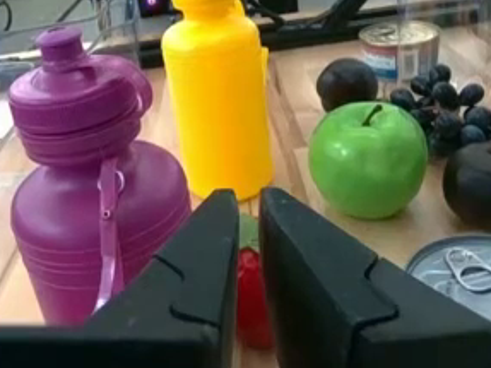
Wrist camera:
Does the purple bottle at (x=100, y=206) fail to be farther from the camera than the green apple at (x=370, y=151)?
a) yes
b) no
a)
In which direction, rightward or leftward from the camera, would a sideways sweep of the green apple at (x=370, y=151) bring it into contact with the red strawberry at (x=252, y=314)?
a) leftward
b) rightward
a)
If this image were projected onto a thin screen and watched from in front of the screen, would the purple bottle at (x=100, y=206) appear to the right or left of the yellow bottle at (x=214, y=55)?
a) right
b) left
b)
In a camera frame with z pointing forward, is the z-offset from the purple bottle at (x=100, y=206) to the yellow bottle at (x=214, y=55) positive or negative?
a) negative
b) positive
b)
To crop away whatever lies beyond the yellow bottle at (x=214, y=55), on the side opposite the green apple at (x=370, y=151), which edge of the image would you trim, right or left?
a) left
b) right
a)
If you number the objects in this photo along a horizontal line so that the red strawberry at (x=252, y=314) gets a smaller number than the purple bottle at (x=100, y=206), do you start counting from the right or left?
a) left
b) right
b)
